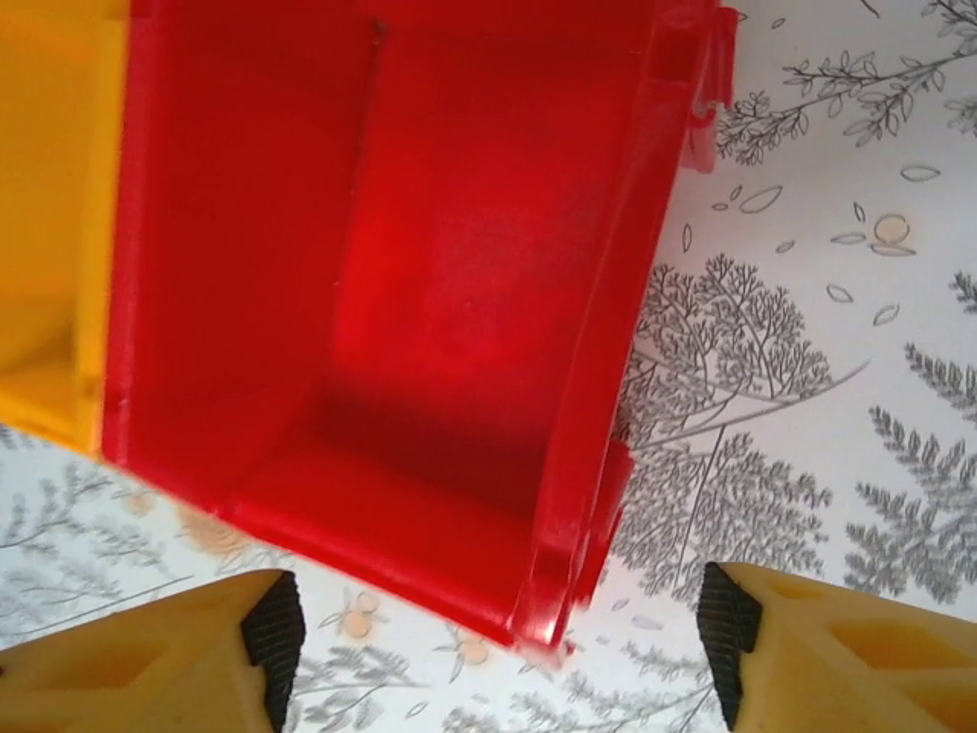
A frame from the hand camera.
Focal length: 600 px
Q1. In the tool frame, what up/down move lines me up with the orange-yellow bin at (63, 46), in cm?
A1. Up by 8.6 cm.

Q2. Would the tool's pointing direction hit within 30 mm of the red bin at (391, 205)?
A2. No.

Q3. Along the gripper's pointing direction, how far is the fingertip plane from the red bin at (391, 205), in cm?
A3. 13.0 cm.

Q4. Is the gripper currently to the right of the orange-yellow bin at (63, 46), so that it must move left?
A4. Yes.

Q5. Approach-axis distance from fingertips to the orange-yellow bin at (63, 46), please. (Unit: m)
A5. 0.178 m.

